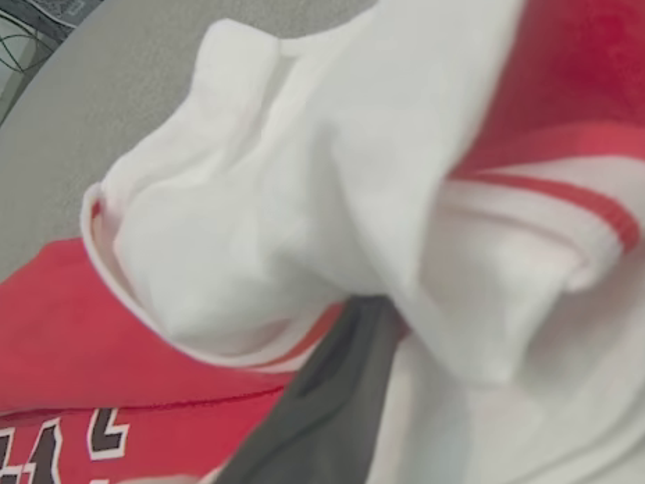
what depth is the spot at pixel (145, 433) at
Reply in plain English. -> The spot at pixel (145, 433) sits about 18.9 cm away.
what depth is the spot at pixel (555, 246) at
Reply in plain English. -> The spot at pixel (555, 246) sits about 7.2 cm away.
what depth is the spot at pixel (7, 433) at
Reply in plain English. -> The spot at pixel (7, 433) sits about 26.3 cm away.
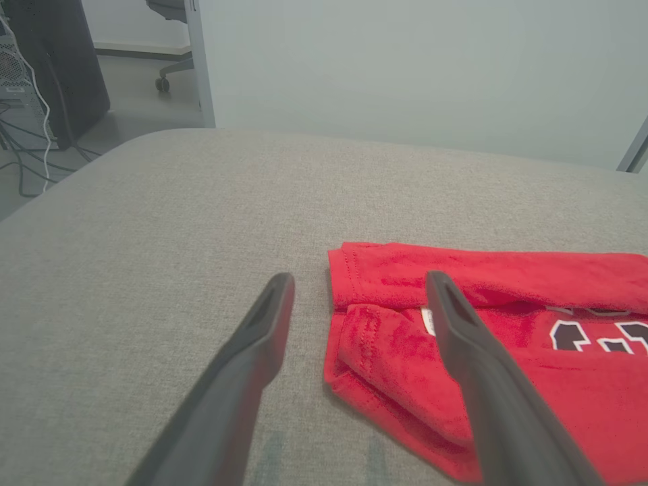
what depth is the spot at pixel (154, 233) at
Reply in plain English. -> The spot at pixel (154, 233) sits about 27.0 cm away.
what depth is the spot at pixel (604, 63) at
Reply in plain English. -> The spot at pixel (604, 63) sits about 56.1 cm away.
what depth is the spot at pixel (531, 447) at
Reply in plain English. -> The spot at pixel (531, 447) sits about 5.2 cm away.
